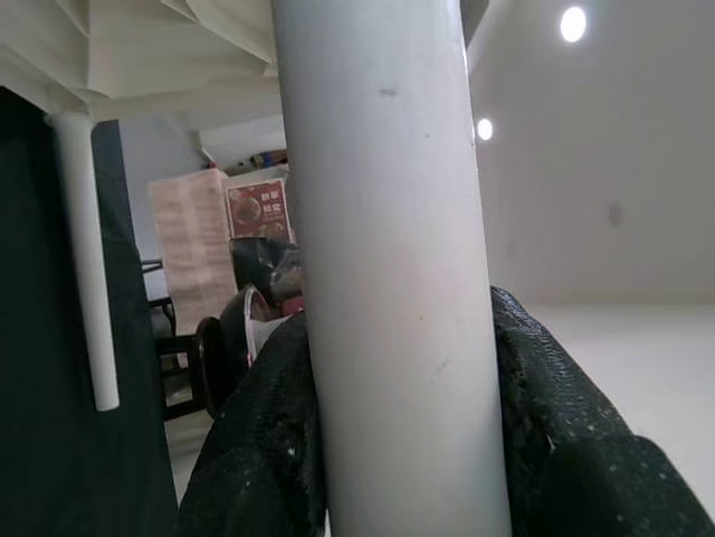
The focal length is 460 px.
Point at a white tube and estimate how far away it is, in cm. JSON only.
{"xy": [375, 90], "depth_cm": 6.1}
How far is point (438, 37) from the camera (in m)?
0.064
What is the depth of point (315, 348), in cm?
6.9
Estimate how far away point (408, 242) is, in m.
0.063
